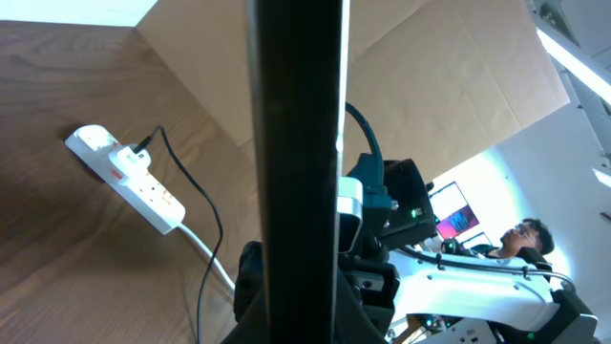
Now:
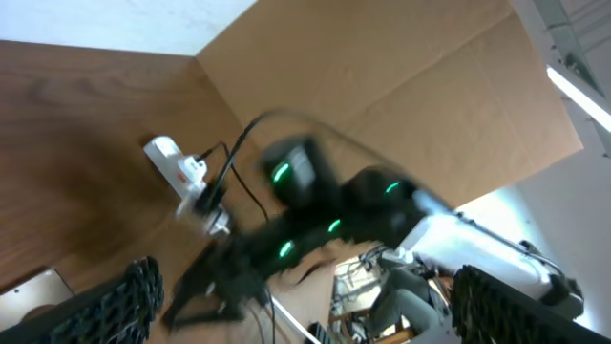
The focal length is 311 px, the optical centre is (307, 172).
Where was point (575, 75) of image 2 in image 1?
[550, 26]
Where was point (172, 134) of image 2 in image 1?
[106, 121]
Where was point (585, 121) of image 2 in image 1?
[561, 73]
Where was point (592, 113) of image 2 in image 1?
[565, 63]
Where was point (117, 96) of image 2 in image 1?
[23, 80]
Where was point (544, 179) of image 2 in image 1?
[522, 134]
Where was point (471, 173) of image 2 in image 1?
[453, 137]
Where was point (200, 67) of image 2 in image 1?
[142, 39]
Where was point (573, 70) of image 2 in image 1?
[548, 20]
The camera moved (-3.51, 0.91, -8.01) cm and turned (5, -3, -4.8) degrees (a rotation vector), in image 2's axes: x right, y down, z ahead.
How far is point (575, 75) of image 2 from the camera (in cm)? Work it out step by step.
In image 1: (550, 26)
Lens distortion: small
Corrected for the turn = (550, 26) rotated by (-5, 3, 4.8) degrees = (579, 74)
Shift in x = 579 - 575 = 4 px, too small to triangulate
Depth: about 259.5 cm
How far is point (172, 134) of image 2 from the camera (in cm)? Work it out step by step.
In image 1: (106, 121)
Lens distortion: small
Corrected for the turn = (106, 121) rotated by (-5, 3, 4.8) degrees = (134, 134)
Shift in x = 134 - 172 = -38 px
Pixels from centre = 134 - 307 = -173 px
Depth = (focal length * move right - pixels from centre * move ahead) / shift = (311 * (-3.51) - (-173) * (-8.01)) / (-38) = (-1091.61 - 1385.73) / (-38) = -2477.34 / (-38) = 65.2 cm
